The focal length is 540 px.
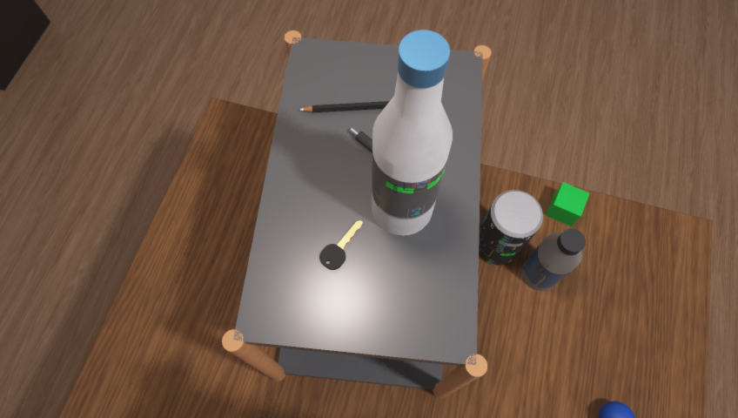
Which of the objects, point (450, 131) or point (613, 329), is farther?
point (613, 329)

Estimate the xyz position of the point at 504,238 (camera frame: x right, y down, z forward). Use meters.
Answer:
(0.172, 0.037, 0.679)

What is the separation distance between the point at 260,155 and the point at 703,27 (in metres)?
1.659

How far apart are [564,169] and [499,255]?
0.934 meters

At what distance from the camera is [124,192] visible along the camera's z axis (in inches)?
60.41

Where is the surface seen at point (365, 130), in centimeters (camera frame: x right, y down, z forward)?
(-0.4, -8.3, 56.3)

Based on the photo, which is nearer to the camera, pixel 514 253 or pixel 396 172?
pixel 396 172

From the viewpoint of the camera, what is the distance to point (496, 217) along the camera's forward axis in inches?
26.49

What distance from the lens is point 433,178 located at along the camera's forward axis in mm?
417

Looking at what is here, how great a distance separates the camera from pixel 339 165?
546 mm

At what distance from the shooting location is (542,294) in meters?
0.758

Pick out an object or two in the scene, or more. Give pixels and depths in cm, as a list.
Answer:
- bottle [412,138]: 36.8 cm
- cube [567,204]: 76.9 cm
- key [338,250]: 50.6 cm
- can [508,226]: 66.8 cm

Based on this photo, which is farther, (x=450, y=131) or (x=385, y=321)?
(x=385, y=321)

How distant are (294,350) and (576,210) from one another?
44.0 cm

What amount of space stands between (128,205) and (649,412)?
1.358 m

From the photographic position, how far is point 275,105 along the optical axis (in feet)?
5.415

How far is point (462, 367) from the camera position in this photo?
48.3cm

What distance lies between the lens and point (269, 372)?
627 millimetres
